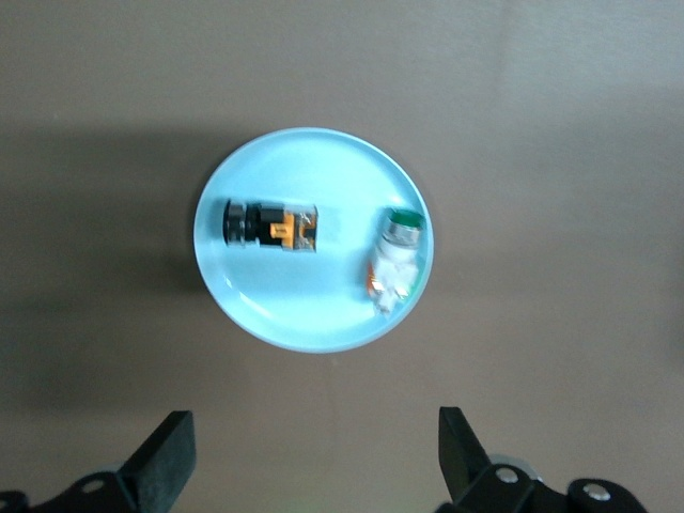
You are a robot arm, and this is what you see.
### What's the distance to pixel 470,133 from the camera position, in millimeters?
It's about 302 millimeters away.

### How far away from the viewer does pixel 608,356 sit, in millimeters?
380 millimeters from the camera.

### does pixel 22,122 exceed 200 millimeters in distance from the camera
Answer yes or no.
yes

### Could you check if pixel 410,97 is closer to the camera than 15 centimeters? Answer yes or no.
no

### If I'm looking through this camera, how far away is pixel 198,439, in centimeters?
Looks like 42.5 centimeters.

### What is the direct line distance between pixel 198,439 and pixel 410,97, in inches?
It's about 15.1 inches.

